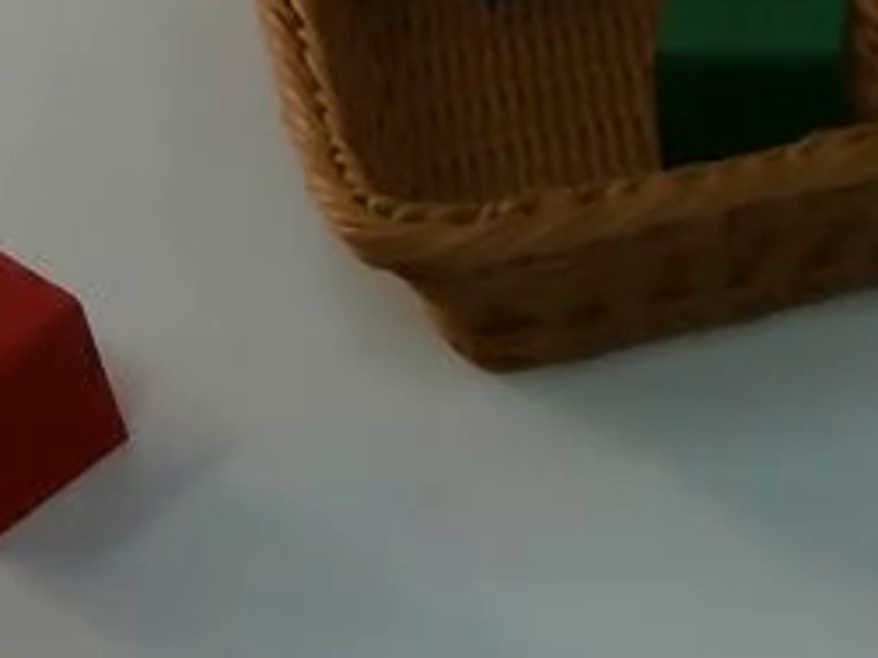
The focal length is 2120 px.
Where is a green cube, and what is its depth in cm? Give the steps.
Position in the image: (753, 43)
Opposite edges: (655, 56), (848, 56)
Span in pixels = 848 - 655 = 193 px
Real span ~ 4.9 cm
Distance from the camera = focal length * real span / span in pixels = 2120 * 4.9 / 193 = 53.8 cm
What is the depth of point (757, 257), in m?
0.545
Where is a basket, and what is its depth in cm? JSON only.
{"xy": [473, 134], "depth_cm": 61.2}
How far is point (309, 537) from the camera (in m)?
0.528
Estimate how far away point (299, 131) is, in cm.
52.8
